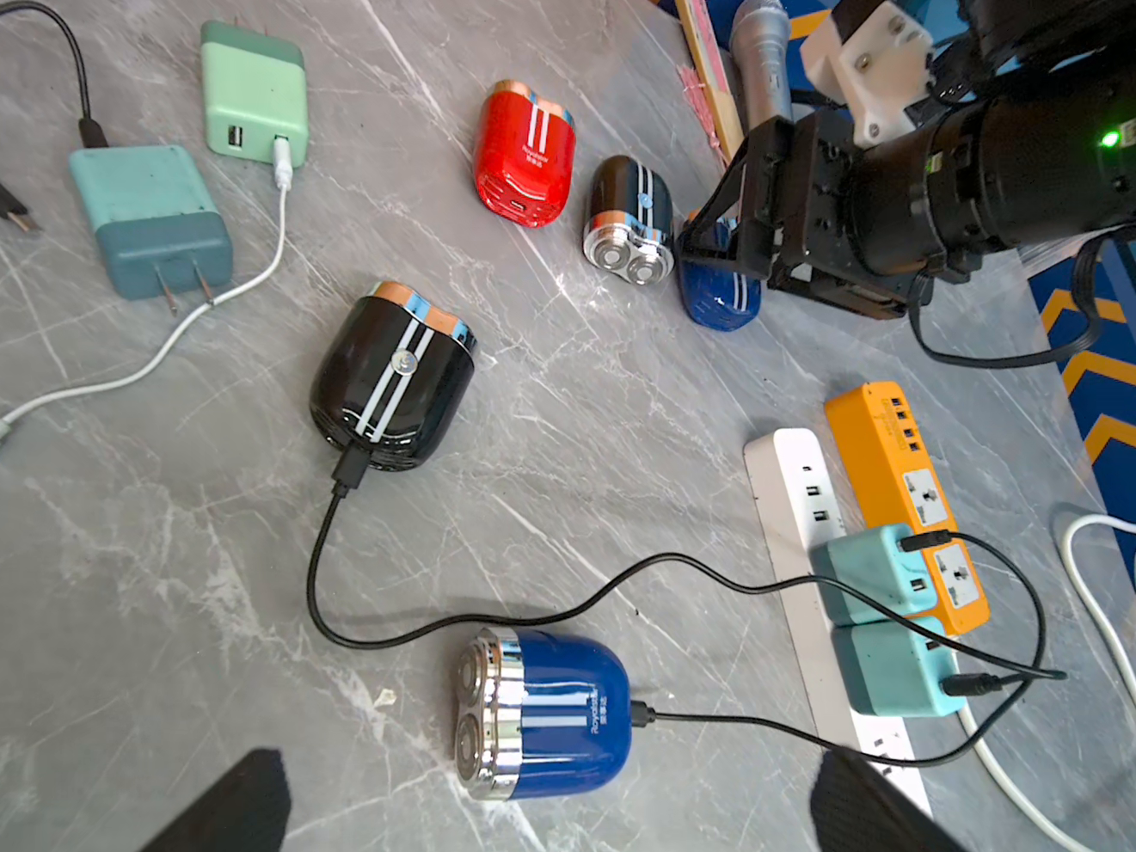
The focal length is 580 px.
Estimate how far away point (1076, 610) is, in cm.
49.3
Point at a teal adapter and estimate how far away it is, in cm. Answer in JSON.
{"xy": [897, 670], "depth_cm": 27.6}
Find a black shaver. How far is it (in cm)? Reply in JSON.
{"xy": [392, 383], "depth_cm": 22.7}
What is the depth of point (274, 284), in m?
0.251
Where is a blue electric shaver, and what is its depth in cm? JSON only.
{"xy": [543, 713], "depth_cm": 21.2}
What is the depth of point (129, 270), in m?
0.206
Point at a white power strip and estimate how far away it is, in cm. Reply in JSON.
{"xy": [784, 481], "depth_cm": 33.2}
